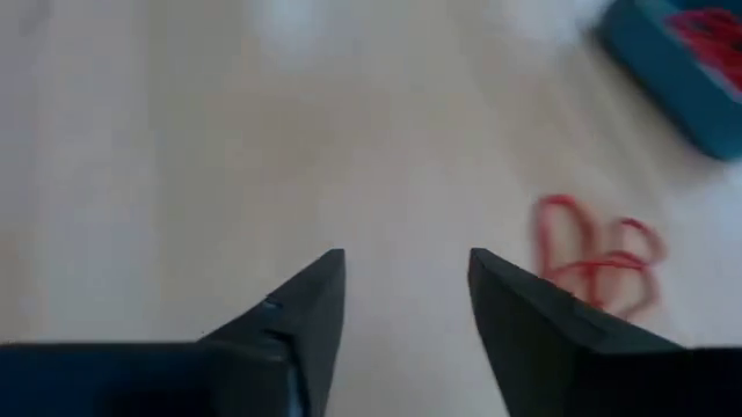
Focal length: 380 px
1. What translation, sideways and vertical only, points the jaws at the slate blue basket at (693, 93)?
19.5 centimeters to the right and 4.1 centimeters up to line up with the slate blue basket.
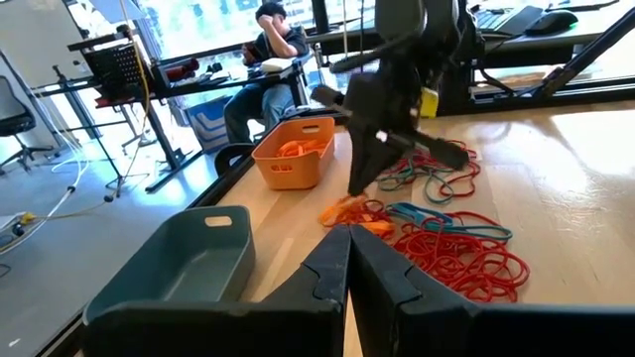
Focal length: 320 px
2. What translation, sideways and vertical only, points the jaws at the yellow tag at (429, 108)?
10.1 centimeters to the right and 1.3 centimeters up to line up with the yellow tag at (429, 108).
